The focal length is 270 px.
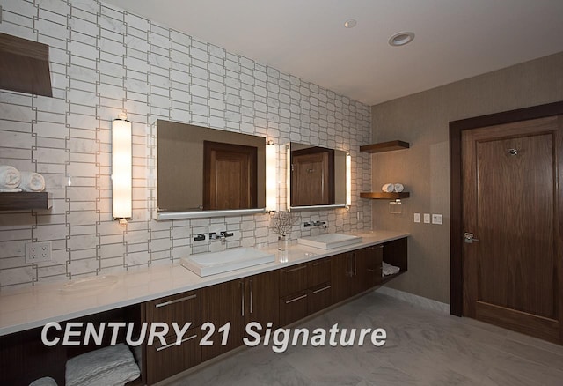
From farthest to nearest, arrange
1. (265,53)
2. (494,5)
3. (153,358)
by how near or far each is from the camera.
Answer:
(265,53) → (494,5) → (153,358)

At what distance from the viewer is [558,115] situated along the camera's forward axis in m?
2.54

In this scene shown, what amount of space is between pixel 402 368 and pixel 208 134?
2.53 metres

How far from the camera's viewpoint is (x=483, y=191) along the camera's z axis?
299 centimetres

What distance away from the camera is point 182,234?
2.24 metres

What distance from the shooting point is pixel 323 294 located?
8.40 ft

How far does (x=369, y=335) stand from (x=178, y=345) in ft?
6.35

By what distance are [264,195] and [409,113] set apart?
7.69ft

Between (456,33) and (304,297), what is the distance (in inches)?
99.4

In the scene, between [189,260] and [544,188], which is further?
[544,188]

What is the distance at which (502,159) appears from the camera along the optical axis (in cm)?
286

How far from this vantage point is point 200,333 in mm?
1771

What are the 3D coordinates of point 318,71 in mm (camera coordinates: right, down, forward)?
(404, -1309, 2945)

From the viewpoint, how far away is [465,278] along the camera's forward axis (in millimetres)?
3145

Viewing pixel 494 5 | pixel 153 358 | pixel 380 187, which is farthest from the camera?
pixel 380 187

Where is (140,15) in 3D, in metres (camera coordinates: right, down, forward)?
(-1.05, -1.32, 2.03)

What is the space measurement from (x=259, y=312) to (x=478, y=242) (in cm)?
259

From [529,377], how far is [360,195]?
2348mm

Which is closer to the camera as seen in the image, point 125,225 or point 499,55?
point 125,225

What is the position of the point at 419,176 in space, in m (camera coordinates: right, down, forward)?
(1.78, -0.21, 3.53)

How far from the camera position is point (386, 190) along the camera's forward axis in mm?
3611

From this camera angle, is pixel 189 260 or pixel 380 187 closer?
pixel 189 260

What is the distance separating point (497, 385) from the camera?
2.04 meters
